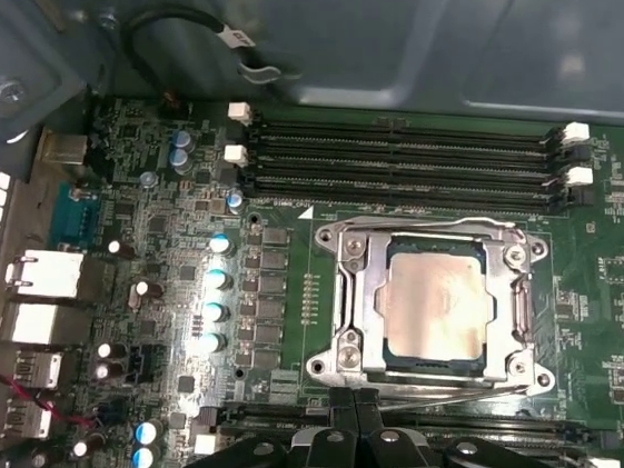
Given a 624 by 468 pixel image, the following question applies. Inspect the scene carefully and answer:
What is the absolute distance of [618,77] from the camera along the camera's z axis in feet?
0.568

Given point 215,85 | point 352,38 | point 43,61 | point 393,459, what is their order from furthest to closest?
point 215,85
point 352,38
point 43,61
point 393,459

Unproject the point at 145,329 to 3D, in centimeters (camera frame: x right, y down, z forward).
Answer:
(-7.0, 4.0, 18.6)

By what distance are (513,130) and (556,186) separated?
0.034m

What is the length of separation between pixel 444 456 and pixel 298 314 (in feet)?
0.306

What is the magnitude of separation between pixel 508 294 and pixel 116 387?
0.547 ft

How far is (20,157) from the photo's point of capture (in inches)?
6.59

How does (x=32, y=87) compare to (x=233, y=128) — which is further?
(x=233, y=128)

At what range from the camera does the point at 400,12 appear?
153mm

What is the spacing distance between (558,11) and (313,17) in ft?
0.272

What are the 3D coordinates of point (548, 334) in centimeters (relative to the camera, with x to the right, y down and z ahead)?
(10.1, 4.3, 18.4)

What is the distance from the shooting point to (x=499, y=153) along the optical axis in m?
0.200

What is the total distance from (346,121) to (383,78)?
0.086 feet

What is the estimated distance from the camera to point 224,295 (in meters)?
0.189

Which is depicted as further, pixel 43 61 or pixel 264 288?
pixel 264 288

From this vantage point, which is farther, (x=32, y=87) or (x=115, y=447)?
(x=115, y=447)

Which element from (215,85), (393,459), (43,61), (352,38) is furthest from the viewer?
(215,85)

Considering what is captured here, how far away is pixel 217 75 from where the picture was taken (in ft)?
0.635

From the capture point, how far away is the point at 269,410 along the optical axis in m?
0.175

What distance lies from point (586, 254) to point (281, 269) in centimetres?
13.5

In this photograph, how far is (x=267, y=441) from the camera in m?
0.108

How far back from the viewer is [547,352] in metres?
0.182

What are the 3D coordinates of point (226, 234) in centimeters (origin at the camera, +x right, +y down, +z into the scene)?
(-3.8, 0.0, 19.6)
